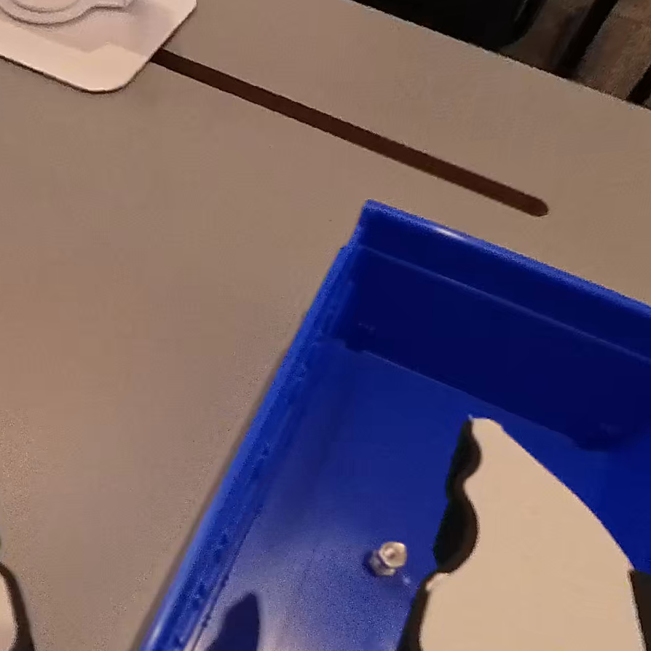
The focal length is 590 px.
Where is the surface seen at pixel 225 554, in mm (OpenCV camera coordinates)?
(-48, 109, 259)

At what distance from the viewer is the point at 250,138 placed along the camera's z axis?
499mm

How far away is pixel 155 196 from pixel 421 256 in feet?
0.69

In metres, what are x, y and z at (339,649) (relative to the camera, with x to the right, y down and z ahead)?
(0.007, 0.169, 0.284)

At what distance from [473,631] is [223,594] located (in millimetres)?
248

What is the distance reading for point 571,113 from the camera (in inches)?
23.50

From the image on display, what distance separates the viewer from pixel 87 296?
1.244 ft

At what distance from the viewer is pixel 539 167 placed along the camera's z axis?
1.794ft

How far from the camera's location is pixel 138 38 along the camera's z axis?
0.54 m

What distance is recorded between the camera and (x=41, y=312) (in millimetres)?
363

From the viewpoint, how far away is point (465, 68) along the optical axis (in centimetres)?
60.5

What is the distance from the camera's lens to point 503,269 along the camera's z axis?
0.33 m
